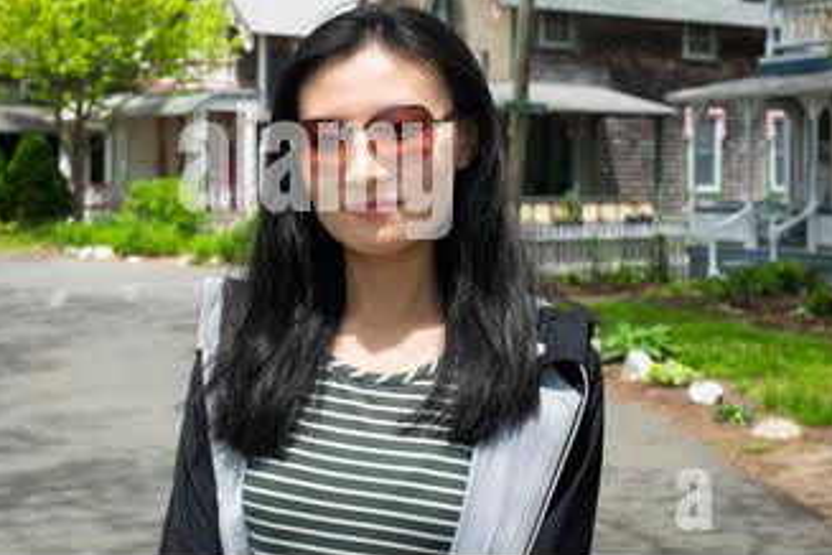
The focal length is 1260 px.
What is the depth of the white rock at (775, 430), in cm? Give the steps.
Opposite edges: (751, 427), (801, 433)
True span ≈ 38.2 cm
Apparent span = sqrt((801 - 751)^2 + (433 - 427)^2) = 50 px
Distance = focal length * true span / apparent span = 1260 * 38.2 / 50 = 962.6 cm
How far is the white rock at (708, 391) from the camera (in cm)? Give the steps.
Opposite edges: (686, 392), (724, 392)
True span ≈ 32.0 cm
Apparent span = 724 - 686 = 38 px
Distance = focal length * true span / apparent span = 1260 * 32.0 / 38 = 1061.1 cm
